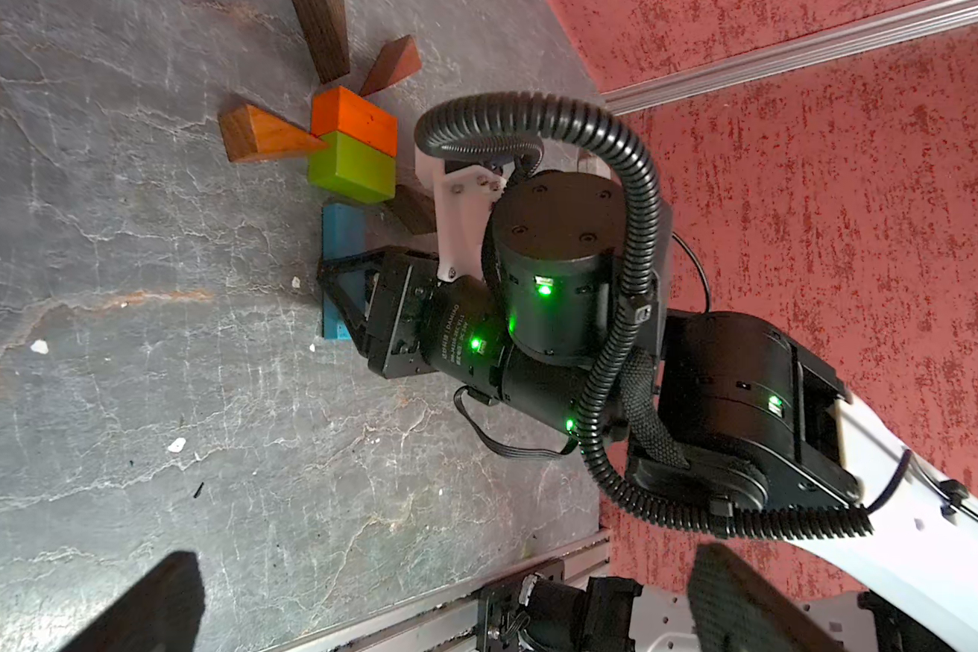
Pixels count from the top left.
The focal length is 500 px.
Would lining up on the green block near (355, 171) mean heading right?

no

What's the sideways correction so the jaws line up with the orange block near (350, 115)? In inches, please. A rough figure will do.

It's 3 in left.

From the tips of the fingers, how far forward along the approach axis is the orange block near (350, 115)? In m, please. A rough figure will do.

I'd say 0.30 m.

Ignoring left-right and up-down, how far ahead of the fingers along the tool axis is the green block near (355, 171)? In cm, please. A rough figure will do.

Close to 29 cm.

